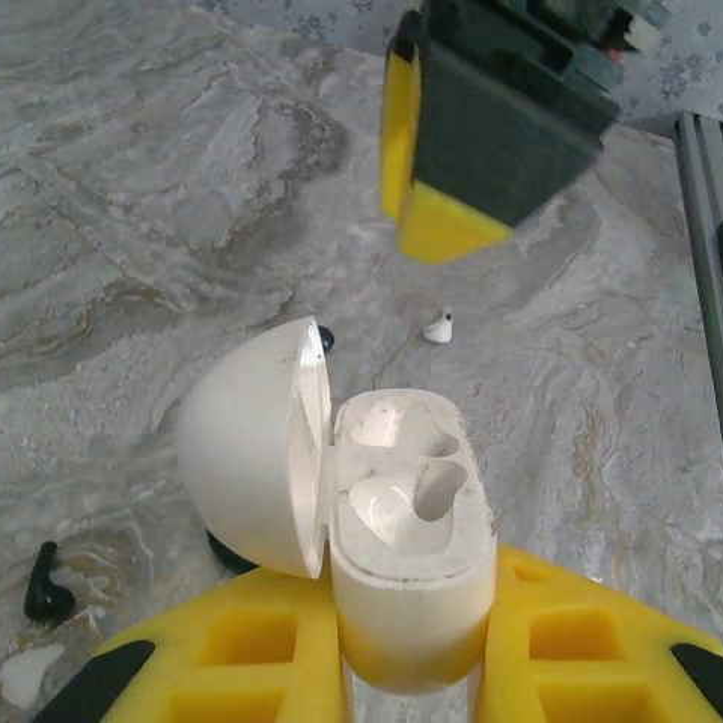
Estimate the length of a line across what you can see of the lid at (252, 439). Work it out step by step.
True size ≈ 2.9 cm
Edge pixels: (247, 558), (257, 336)
Size in pixels = √((257 − 247)² + (558 − 336)²) = 222 px
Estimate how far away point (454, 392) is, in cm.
33.4
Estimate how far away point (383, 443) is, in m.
0.094
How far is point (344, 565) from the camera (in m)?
0.066
